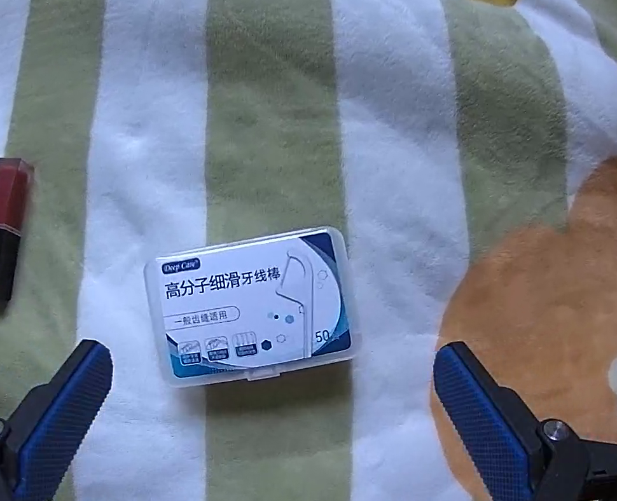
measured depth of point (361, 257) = 16.9 cm
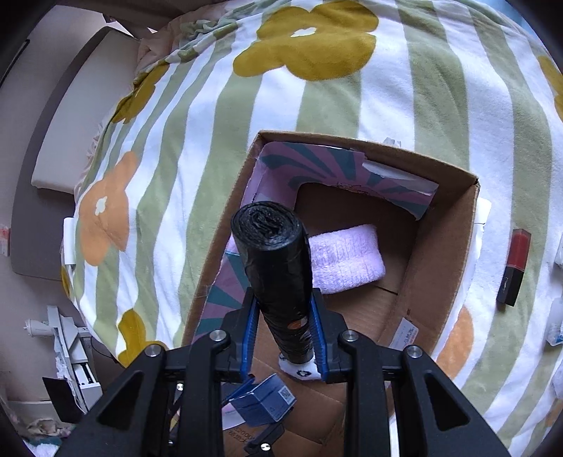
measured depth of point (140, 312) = 31.4 cm
